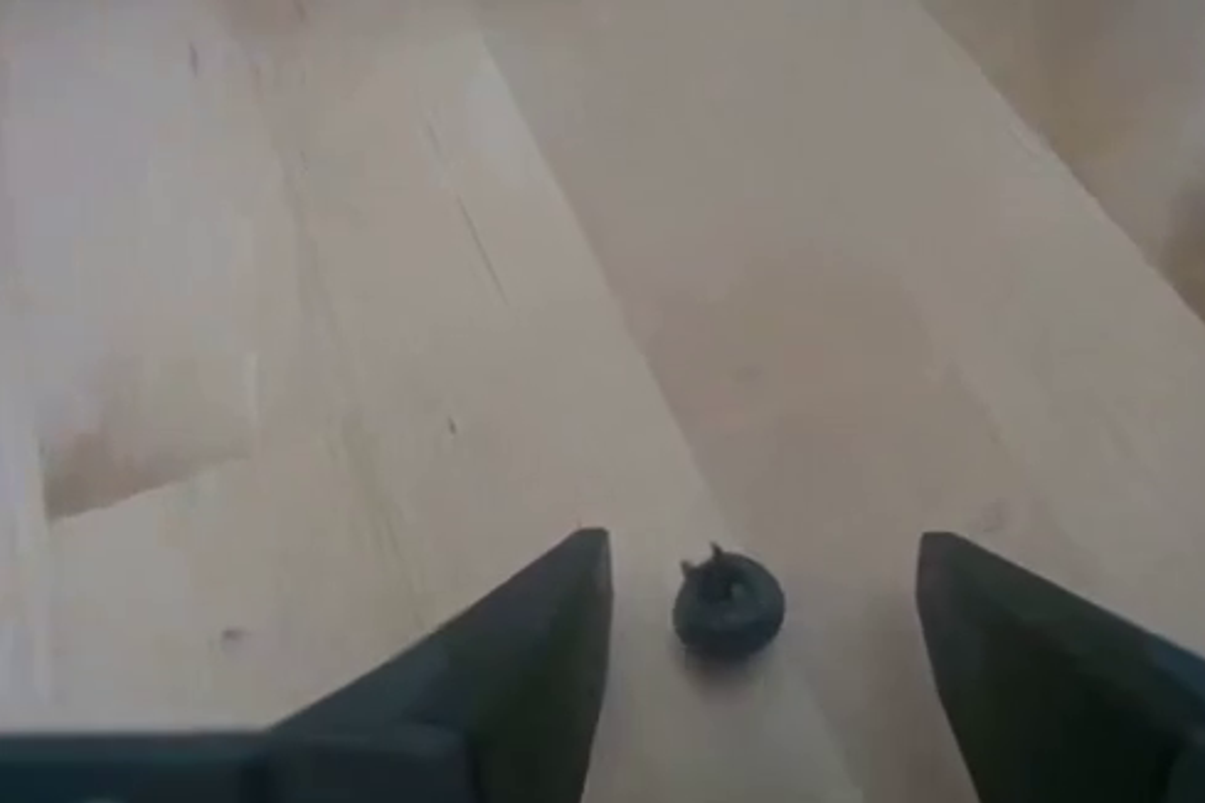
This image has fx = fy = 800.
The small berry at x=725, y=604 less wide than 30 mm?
yes
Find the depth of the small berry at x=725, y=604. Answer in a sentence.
The distance from the camera to the small berry at x=725, y=604 comes out to 113 mm.
